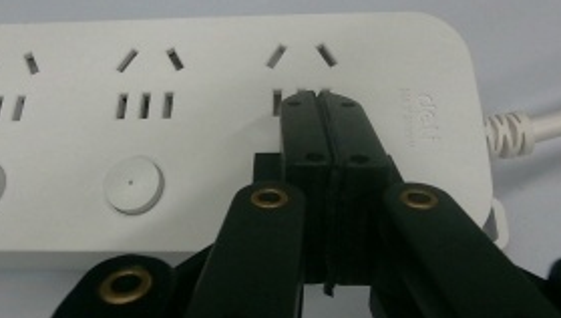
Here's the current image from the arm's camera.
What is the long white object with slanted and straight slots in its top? It is a power strip.
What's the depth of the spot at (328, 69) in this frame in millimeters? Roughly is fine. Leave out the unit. 118
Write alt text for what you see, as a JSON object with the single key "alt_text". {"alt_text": "A black robot gripper held over a white power strip on a pale surface."}
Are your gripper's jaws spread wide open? No, they're closed together.
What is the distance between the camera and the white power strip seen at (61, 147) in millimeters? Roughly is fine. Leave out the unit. 115
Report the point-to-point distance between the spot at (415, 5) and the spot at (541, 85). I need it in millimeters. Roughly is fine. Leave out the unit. 52
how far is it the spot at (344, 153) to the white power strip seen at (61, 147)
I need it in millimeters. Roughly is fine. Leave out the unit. 78
